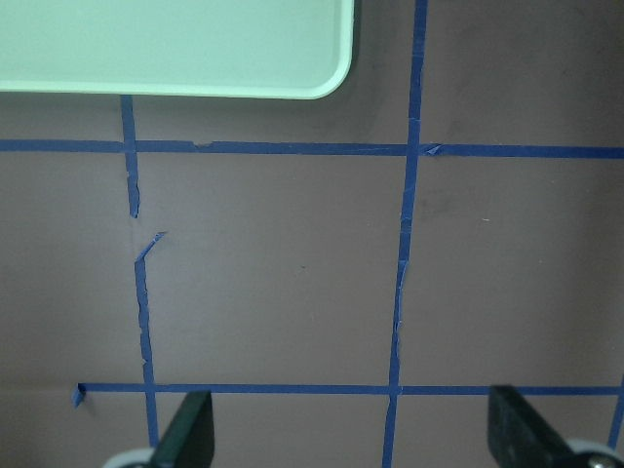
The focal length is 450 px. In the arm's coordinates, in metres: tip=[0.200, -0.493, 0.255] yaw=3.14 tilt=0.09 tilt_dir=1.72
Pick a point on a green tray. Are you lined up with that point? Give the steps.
Green tray: pixel (285, 49)
Going straight down, the gripper lands at: (324, 242)
Offset right in the image ≈ -0.030 m
Offset up in the image ≈ 0.165 m
Image right, in the arm's axes = (cos(yaw), sin(yaw)) = (cos(3.14), sin(3.14)) = (-1.000, 0.002)
Image up, in the arm's axes = (-sin(yaw), cos(yaw)) = (-0.002, -1.000)
Move = offset right × image right + offset up × image up = -0.030 × (-1.000, 0.002) + 0.165 × (-0.002, -1.000) = (0.030, -0.165) m
Target = tip + move = (0.200, -0.493) + (0.030, -0.165) = (0.230, -0.658) m
Distance to move = √(0.030² + (-0.165)²) = 0.168 m
Lined up (within 0.02 m)? 0.168 ≥ 0.02, so no
